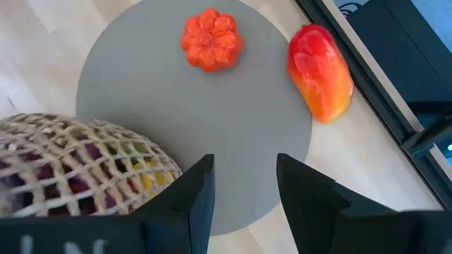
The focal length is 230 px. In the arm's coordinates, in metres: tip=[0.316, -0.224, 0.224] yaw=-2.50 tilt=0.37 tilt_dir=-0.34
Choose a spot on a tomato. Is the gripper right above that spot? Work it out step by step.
Tomato: at (211, 39)
Spot straight below the gripper: (264, 130)
Error right in the image ≈ -0.062 m
Error up in the image ≈ 0.115 m
Image right, in the arm's axes = (cos(yaw), sin(yaw)) = (cos(-2.50), sin(-2.50)) = (-0.801, -0.598)
Image up, in the arm's axes = (-sin(yaw), cos(yaw)) = (0.598, -0.801)
Move = error right · image right + error up · image up = -0.062 · (-0.801, -0.598) + 0.115 · (0.598, -0.801) = (0.118, -0.055) m
Target = tip + move = (0.316, -0.224) + (0.118, -0.055) = (0.434, -0.279) m
Length of the move = √(0.118² + (-0.055)²) = 0.130 m
Lined up (within 0.02 m)? 0.130 ≥ 0.02, so no
